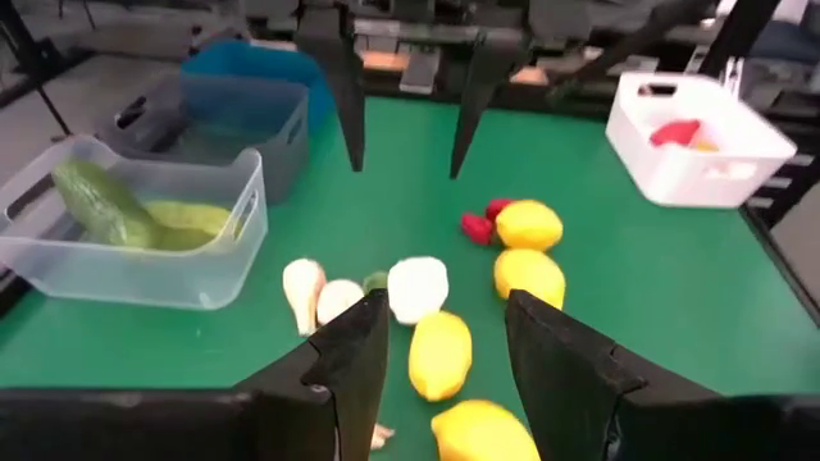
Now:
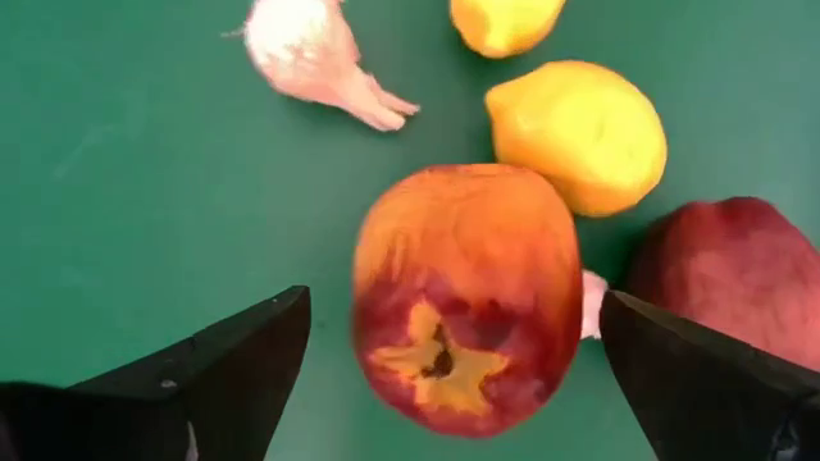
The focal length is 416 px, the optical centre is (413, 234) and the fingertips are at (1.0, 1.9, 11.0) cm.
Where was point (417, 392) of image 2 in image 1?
out of view
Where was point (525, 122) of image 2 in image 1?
[453, 441]
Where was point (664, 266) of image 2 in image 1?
out of view
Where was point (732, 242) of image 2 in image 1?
out of view
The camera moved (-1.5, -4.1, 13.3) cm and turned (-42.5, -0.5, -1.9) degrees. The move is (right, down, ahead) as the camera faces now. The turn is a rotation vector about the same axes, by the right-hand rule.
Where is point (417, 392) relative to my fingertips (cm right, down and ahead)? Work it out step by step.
Same point in image 1: out of view, so can't triangulate
Depth by eye ~ 9.6 cm
Right of the camera = (x - centre x) * depth / focal length = (417 - 413) * 9.6 / 416 = 0.1 cm
Down from the camera = (y - centre y) * depth / focal length = (392 - 234) * 9.6 / 416 = 3.6 cm
Offset = (right, down, depth) - fingertips = (0.1, 3.6, 9.6) - (1.0, 1.9, 11.0) = (-0.9, 1.7, -1.4) cm
Between the fingers? maybe
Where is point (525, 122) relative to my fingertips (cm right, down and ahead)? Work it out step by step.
Same point in image 1: (453, 441)
Lens distortion: small
With the camera's turn undone = (453, 441) rotated by (42.5, 0.5, 1.9) degrees = (453, 116)
Shift in x = 453 - 525 = -72 px
Pixels from centre = 453 - 413 = 40 px
Depth = (focal length * move right - pixels from centre * move ahead) / shift = (416 * (-1.5) - 40 * 13.3) / (-72) = (-624 - 532) / (-72) = -1156 / (-72) = 16.1 cm
Right of the camera = (x - centre x) * depth / focal length = (525 - 413) * 16.1 / 416 = 4.3 cm
Down from the camera = (y - centre y) * depth / focal length = (122 - 234) * 16.1 / 416 = -4.3 cm
Offset = (right, down, depth) - fingertips = (4.3, -4.3, 16.1) - (1.0, 1.9, 11.0) = (3.3, -6.2, 5.1) cm
Between the fingers? no
